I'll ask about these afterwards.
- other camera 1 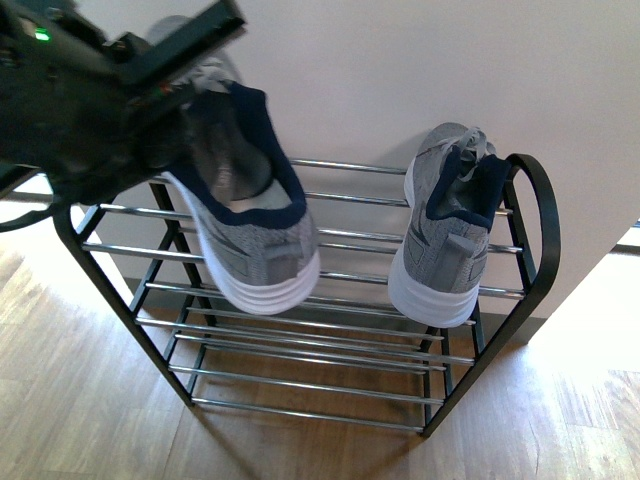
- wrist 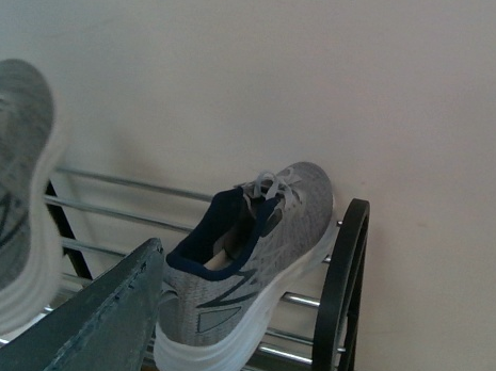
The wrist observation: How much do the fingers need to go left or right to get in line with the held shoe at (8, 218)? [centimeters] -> 23.6 cm left.
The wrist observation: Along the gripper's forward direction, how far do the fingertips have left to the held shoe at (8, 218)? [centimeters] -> 17.9 cm.
